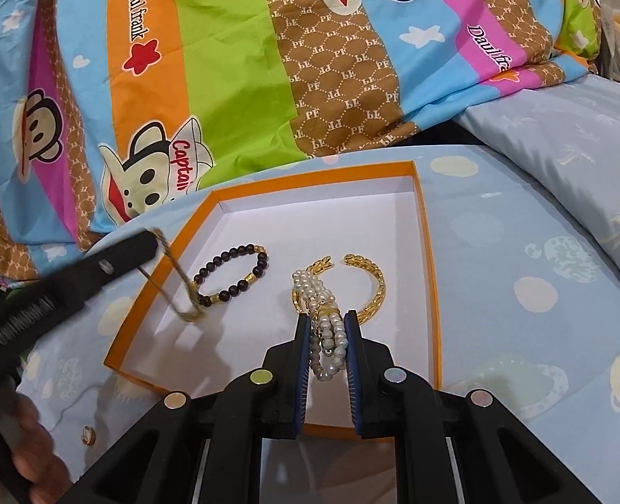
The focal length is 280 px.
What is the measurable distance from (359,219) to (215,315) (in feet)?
0.45

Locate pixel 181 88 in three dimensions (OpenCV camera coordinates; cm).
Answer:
(-19.2, -23.8, 33.3)

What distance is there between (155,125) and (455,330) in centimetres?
44.1

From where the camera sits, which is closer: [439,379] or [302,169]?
[439,379]

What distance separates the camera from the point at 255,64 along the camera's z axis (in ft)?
1.05

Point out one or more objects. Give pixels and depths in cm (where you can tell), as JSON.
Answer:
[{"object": "gold cuff", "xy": [374, 293], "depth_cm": 17.3}, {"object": "orange box", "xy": [426, 266]}, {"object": "blue sheet", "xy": [531, 334], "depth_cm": 11.5}, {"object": "pearl bracelet", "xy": [324, 325]}]

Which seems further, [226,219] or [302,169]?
[302,169]

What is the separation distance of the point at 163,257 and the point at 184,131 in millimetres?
223

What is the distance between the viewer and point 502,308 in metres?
0.13

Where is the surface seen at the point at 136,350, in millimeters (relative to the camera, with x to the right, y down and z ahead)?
(-134, 74, 177)

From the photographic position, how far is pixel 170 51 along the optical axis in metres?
0.32

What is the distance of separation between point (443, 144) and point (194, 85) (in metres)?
0.36

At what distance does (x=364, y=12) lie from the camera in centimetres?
30.2

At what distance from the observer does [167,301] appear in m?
0.22

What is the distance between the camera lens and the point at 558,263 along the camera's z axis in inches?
5.40

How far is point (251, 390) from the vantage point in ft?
0.22

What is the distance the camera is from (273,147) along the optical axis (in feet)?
1.08

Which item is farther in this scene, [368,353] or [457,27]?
[457,27]
